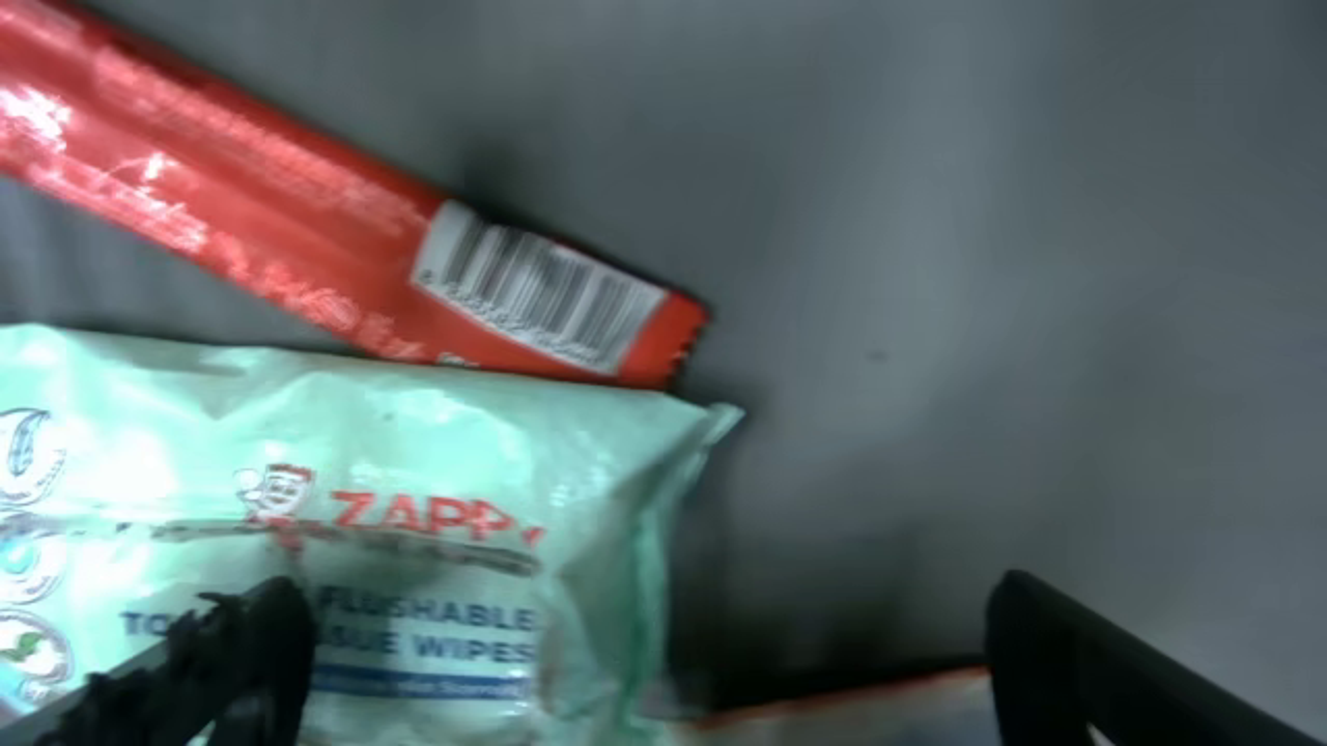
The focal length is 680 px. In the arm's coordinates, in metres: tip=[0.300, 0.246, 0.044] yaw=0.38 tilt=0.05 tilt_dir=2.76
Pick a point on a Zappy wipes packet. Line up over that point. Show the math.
Zappy wipes packet: at (463, 490)
Spot straight below the gripper: (662, 559)
Gap right in the image ≈ -0.028 m
Gap up in the image ≈ 0.016 m
Image right, in the arm's axes = (cos(yaw), sin(yaw)) = (cos(0.38), sin(0.38)) = (0.929, 0.371)
Image up, in the arm's axes = (-sin(yaw), cos(yaw)) = (-0.371, 0.929)
Move = gap right * image right + gap up * image up = -0.028 * (0.929, 0.371) + 0.016 * (-0.371, 0.929) = (-0.032, 0.004) m
New position = tip + move = (0.300, 0.246) + (-0.032, 0.004) = (0.268, 0.250) m
Distance to move = sqrt((-0.032)^2 + 0.004^2) = 0.032 m
Lined up before the move (within 0.02 m)? 0.032 >= 0.02, so no
